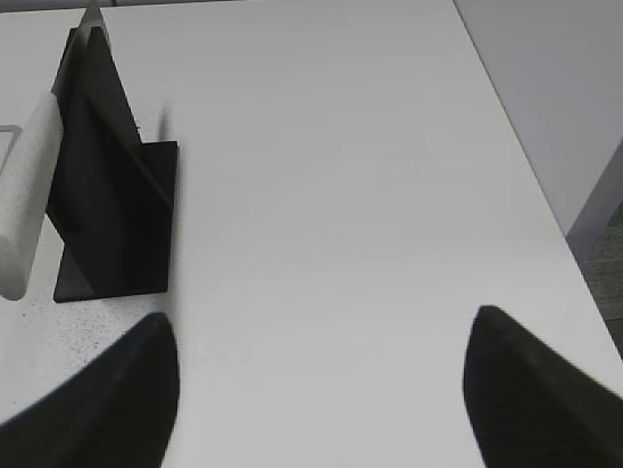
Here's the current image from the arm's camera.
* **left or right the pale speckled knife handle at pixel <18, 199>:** left
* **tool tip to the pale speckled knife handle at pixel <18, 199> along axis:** 15.2 cm
